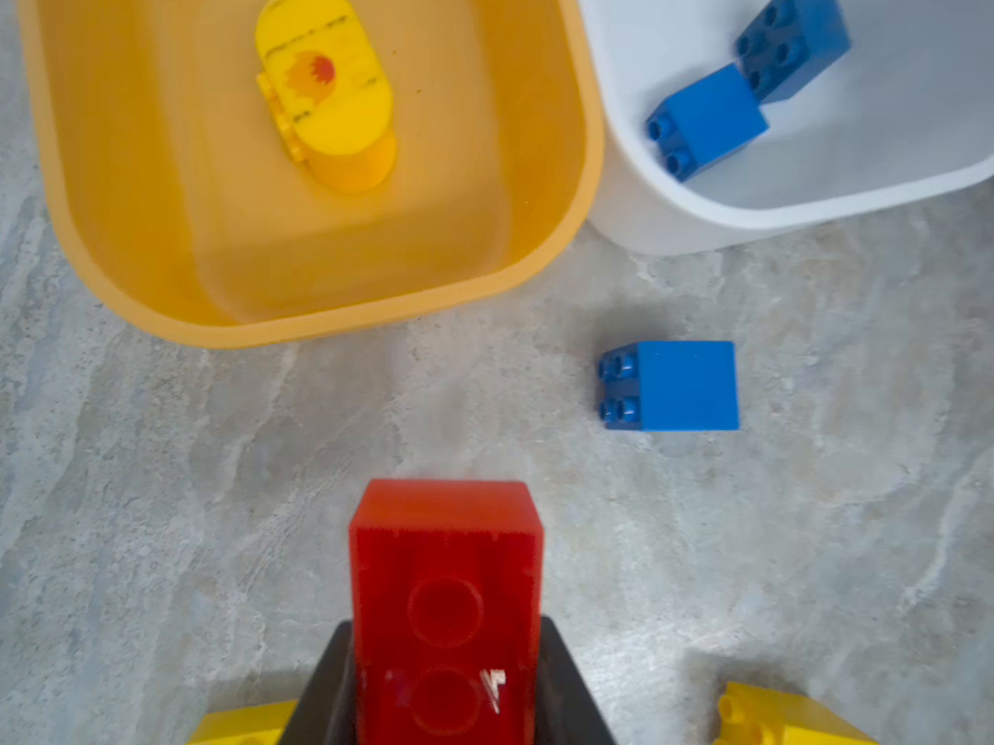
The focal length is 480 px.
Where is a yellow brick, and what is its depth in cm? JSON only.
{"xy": [786, 744], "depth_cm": 16.9}
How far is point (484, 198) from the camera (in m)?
0.207
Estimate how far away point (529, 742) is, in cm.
8.2
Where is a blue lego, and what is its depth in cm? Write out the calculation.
Pixel: (795, 38)
Endpoints: (767, 5), (821, 71)
Span in the image = √((821 - 767)² + (71 - 5)²) = 85 px
Physical span ≈ 3.5 cm
Depth = focal length · physical span / span in the image = 480 · 3.5 / 85 = 19.8 cm
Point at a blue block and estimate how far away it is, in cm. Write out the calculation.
Pixel: (667, 383)
Endpoints: (667, 341), (668, 429)
Span in the image = √((668 - 667)² + (429 - 341)²) = 88 px
Physical span ≈ 3.1 cm
Depth = focal length · physical span / span in the image = 480 · 3.1 / 88 = 16.9 cm
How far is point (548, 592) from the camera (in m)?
0.199
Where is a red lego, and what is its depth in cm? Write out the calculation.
Pixel: (444, 540)
Endpoints: (354, 633), (539, 633)
Span in the image = 539 - 354 = 185 px
Physical span ≈ 3.1 cm
Depth = focal length · physical span / span in the image = 480 · 3.1 / 185 = 8.0 cm
